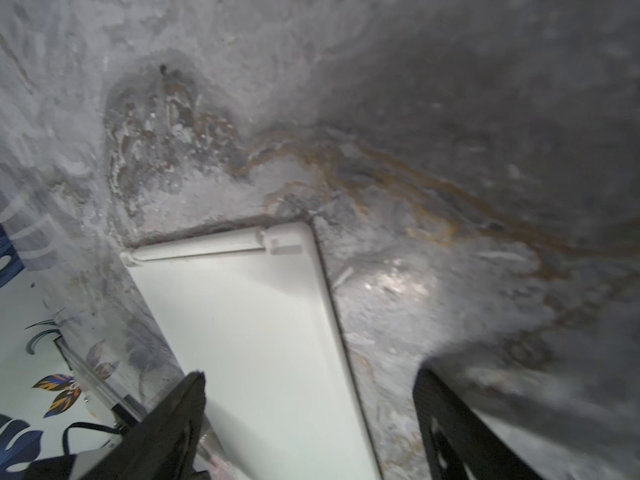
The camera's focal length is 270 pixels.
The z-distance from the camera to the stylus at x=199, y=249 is 12.3 centimeters.
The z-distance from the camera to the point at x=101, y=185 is 14.7 centimeters.
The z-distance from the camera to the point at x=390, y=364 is 9.8 centimeters.
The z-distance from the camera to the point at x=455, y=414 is 6.9 centimeters.
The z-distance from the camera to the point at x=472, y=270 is 7.1 centimeters.
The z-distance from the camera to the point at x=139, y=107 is 10.7 centimeters.
